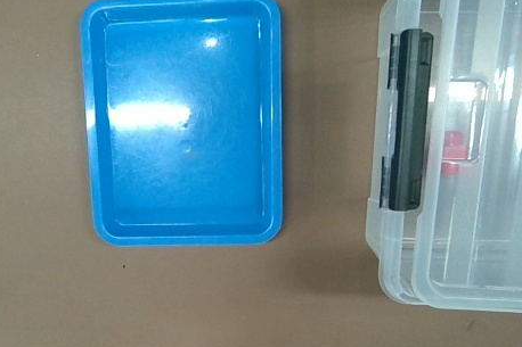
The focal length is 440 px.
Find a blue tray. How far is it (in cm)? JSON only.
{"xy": [182, 66], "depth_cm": 60.7}
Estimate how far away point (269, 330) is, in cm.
66.4
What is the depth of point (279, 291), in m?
0.653
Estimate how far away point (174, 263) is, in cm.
65.4
